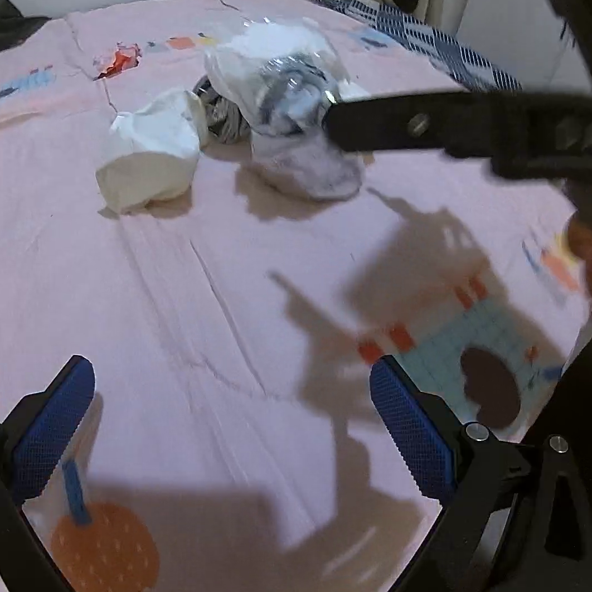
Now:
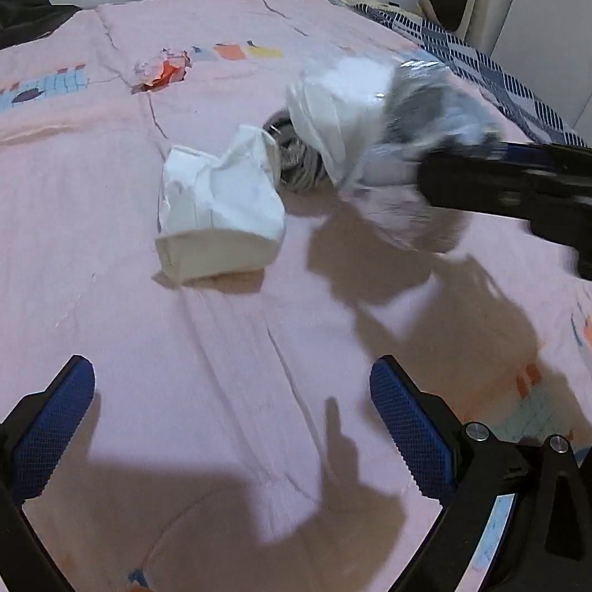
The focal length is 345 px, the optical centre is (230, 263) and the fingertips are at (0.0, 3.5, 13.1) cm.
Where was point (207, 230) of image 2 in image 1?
[130, 155]
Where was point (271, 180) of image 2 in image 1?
[192, 126]
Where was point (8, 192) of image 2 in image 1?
out of view
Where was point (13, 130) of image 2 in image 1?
out of view
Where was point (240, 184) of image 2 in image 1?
[160, 123]
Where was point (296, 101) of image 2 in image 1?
[210, 63]
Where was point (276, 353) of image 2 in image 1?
[198, 260]
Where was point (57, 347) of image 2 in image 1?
[19, 267]
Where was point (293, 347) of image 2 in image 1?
[213, 255]
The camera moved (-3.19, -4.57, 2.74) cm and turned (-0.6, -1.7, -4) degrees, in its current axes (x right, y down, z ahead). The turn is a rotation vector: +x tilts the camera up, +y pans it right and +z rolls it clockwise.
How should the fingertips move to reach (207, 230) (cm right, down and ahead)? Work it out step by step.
Match in image 1: (130, 155)
Lens distortion: too large to triangulate
Estimated depth: about 13.6 cm
Right of the camera = (x - centre x) * depth / focal length = (207 - 230) * 13.6 / 345 = -0.9 cm
Down from the camera = (y - centre y) * depth / focal length = (230 - 263) * 13.6 / 345 = -1.3 cm
Offset = (right, down, depth) - fingertips = (-0.9, -1.3, 13.6) - (0.0, 3.5, 13.1) = (-0.9, -4.8, 0.5) cm
Is that point where the fingertips would close? no
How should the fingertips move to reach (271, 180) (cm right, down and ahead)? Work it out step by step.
Match in image 1: (192, 126)
Lens distortion: too large to triangulate
Estimated depth: about 16.9 cm
Right of the camera = (x - centre x) * depth / focal length = (271 - 230) * 16.9 / 345 = 2.0 cm
Down from the camera = (y - centre y) * depth / focal length = (180 - 263) * 16.9 / 345 = -4.1 cm
Offset = (right, down, depth) - fingertips = (2.0, -4.1, 16.9) - (0.0, 3.5, 13.1) = (2.0, -7.6, 3.8) cm
Is that point where the fingertips would close? no
